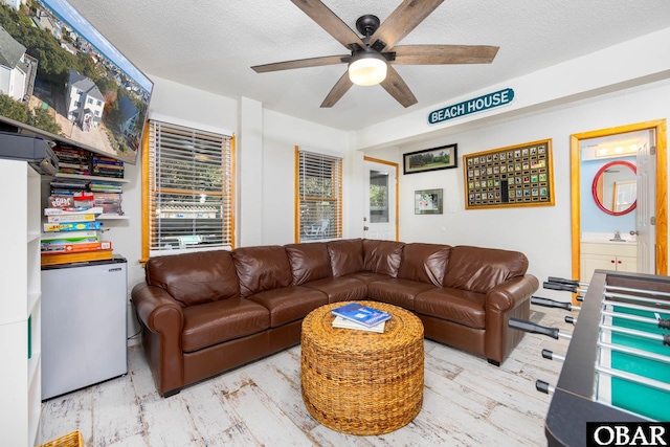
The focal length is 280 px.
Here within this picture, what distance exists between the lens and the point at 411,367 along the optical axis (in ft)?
5.19

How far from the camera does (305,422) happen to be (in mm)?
1609

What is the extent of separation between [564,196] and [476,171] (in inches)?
43.2

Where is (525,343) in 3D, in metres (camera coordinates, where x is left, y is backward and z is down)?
(-1.74, -2.57, 1.10)

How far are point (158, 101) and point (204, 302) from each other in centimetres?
208

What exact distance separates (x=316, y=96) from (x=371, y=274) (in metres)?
2.24

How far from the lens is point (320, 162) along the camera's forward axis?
4.30 metres

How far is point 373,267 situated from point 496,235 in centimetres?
189

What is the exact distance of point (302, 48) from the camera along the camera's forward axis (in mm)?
2314

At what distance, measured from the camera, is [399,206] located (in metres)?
5.29

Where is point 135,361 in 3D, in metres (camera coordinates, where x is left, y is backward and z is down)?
(1.65, -2.33, 1.15)

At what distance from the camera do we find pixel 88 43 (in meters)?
1.63

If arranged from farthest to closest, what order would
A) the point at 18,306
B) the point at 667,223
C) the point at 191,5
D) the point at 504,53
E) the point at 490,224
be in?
the point at 490,224
the point at 667,223
the point at 504,53
the point at 191,5
the point at 18,306

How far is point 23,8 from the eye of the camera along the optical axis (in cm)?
122

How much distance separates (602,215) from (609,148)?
3.14ft

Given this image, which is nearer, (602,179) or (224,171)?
(224,171)

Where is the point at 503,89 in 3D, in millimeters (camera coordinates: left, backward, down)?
(-1741, -2908, -1389)

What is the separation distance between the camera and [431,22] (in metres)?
2.00

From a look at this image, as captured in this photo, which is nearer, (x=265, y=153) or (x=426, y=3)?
(x=426, y=3)

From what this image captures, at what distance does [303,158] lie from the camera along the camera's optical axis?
4.06m

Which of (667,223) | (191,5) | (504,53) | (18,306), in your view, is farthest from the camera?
(667,223)

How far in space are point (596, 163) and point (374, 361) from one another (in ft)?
15.6

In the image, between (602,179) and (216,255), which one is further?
(602,179)
